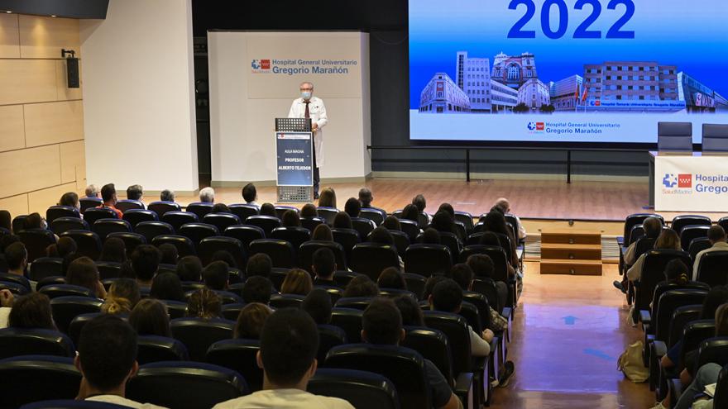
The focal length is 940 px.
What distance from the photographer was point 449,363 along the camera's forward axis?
4160 millimetres

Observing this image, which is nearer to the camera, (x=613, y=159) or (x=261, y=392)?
(x=261, y=392)

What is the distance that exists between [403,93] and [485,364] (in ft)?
35.5

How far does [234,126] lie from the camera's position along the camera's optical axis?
1455 cm

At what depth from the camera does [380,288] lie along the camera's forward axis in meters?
5.41

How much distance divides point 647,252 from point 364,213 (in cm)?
302

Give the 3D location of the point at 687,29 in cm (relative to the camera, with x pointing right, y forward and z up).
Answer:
(482, 1409, 262)

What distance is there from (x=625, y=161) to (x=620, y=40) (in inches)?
76.3

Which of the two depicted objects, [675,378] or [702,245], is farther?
[702,245]

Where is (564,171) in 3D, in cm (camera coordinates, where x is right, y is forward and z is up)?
(325, 1529, 54)

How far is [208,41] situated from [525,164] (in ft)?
17.8

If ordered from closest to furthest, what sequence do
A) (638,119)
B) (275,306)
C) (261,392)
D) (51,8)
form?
(261,392) < (275,306) < (51,8) < (638,119)

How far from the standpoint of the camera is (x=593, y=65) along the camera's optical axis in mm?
14500

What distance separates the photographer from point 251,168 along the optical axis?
14672 mm

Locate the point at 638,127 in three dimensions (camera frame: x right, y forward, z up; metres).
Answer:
(4.19, 14.44, 1.18)

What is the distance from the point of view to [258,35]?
14531 millimetres

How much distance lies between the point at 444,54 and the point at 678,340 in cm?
1043

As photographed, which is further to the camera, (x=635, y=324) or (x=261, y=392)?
(x=635, y=324)

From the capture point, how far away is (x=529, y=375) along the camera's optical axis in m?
6.70

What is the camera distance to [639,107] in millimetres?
14391

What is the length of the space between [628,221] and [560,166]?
5.93 m

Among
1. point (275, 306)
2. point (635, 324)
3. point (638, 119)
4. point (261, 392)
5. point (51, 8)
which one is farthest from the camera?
point (638, 119)

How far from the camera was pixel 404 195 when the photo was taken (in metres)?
13.9
